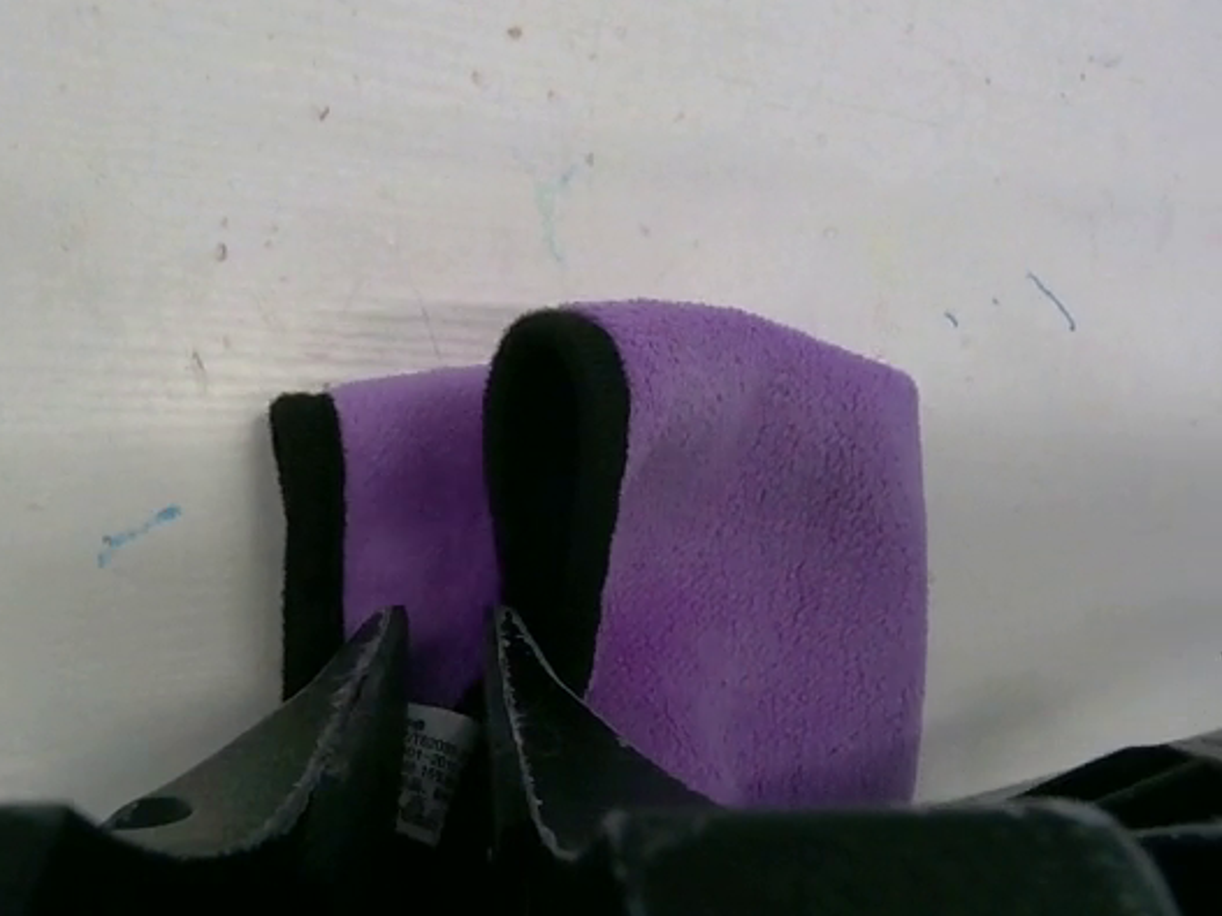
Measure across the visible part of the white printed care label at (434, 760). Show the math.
Real span ≈ 1.9 cm
Edges: (419, 840), (445, 710)
Span in the image = sqrt((445 - 419)^2 + (840 - 710)^2) = 133 px
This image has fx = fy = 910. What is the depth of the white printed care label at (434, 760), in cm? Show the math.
Depth = focal length * real span / span in the image = 910 * 1.9 / 133 = 13.0 cm
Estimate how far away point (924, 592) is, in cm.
19.4
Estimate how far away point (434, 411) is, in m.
0.16
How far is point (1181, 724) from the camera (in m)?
0.27
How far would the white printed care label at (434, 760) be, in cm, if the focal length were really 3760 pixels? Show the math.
Depth = focal length * real span / span in the image = 3760 * 1.9 / 133 = 53.7 cm
